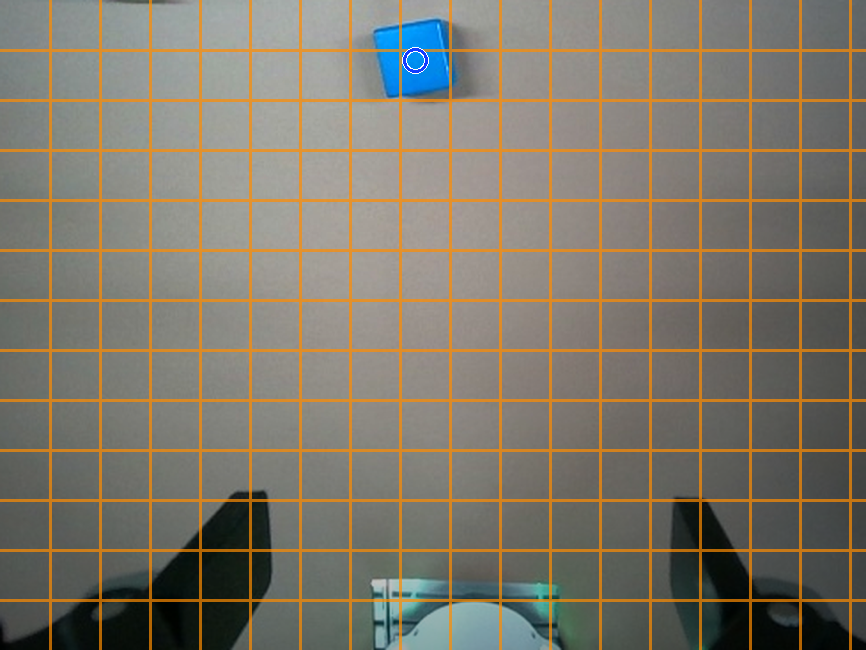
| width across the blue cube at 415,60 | 5.6cm |
